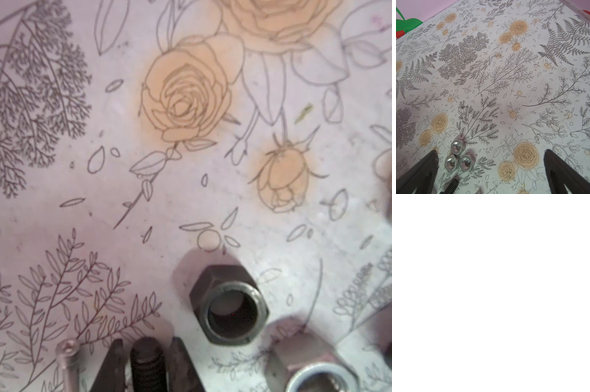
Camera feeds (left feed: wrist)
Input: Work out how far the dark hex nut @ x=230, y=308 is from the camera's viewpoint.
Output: ~3.6 in.
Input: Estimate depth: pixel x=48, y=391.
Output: ~3.5 in.
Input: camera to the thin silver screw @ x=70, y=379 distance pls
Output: ~3.5 in.
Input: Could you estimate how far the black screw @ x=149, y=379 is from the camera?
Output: ~3.3 in.
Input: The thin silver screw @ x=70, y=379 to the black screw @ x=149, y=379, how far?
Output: ~1.2 in.
